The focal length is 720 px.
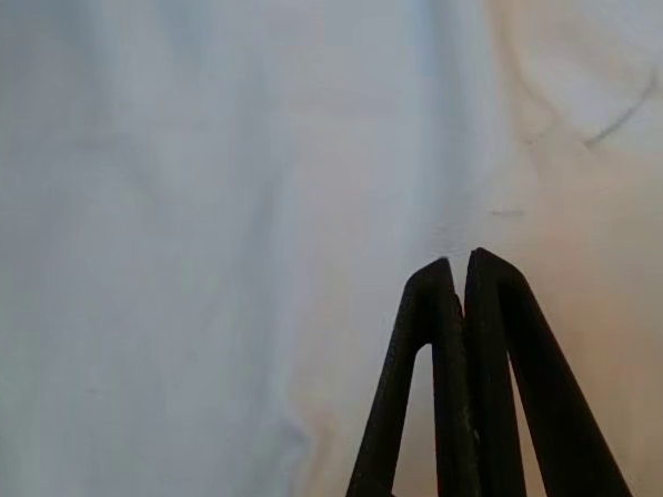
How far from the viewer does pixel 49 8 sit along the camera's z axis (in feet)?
0.643

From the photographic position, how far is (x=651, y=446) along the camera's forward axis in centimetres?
14.4

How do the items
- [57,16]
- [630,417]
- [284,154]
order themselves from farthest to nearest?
[57,16], [284,154], [630,417]

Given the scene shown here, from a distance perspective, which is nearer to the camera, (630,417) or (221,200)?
(630,417)

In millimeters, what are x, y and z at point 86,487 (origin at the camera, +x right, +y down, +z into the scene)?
(-54, 53, 161)

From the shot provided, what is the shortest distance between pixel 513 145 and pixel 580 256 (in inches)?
1.10

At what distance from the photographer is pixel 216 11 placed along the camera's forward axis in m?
0.178

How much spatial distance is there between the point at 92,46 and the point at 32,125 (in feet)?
0.081

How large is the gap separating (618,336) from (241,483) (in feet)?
0.284

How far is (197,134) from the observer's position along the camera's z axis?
17.3cm

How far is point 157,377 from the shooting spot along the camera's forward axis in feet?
0.532

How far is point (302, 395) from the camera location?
0.152m

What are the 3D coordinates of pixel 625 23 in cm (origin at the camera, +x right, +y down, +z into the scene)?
(7.0, -5.3, 17.1)

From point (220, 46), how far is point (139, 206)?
0.042m

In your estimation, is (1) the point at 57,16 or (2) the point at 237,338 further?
(1) the point at 57,16

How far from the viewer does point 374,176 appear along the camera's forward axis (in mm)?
163

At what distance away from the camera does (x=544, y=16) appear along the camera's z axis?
170 mm

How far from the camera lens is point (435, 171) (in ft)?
0.520

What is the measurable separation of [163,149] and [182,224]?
19 millimetres

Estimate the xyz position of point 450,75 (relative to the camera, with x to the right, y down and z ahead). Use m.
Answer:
(0.027, -0.038, 0.164)

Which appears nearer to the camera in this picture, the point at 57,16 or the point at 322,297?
the point at 322,297

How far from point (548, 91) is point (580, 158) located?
0.017 meters

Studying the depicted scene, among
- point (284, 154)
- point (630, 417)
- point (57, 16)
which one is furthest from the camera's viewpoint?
point (57, 16)
